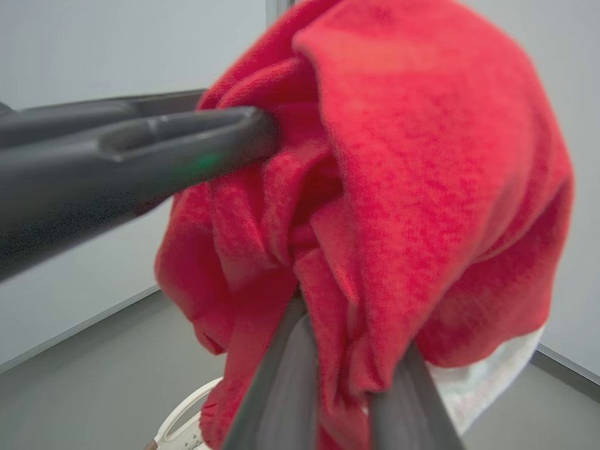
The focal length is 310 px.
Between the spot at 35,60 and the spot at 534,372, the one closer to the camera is the spot at 35,60.
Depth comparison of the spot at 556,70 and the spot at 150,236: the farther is the spot at 150,236.
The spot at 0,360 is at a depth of 0.531 m.
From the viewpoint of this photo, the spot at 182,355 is 0.624 m away.
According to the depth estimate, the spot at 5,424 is 0.515 m from the camera.
